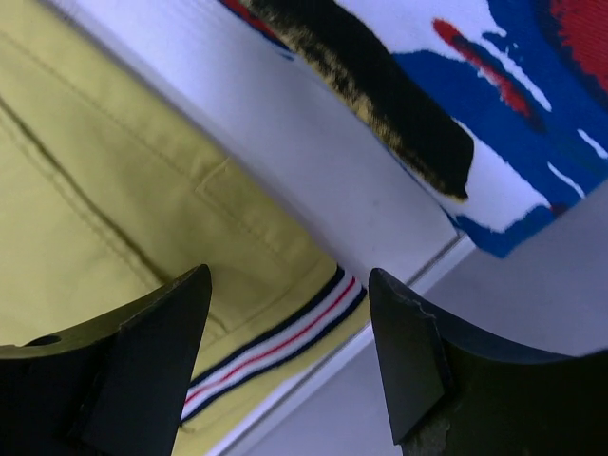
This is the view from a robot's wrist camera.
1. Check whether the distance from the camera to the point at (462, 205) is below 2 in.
No
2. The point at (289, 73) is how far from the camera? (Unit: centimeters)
Maybe 13.0 cm.
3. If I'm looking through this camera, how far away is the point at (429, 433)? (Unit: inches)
Depth: 3.2 in.
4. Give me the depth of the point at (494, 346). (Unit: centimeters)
Its depth is about 7.4 cm.
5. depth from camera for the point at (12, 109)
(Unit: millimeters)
It's roughly 127 mm from the lens.
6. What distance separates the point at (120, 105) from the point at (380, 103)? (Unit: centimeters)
Roughly 9.0 cm.
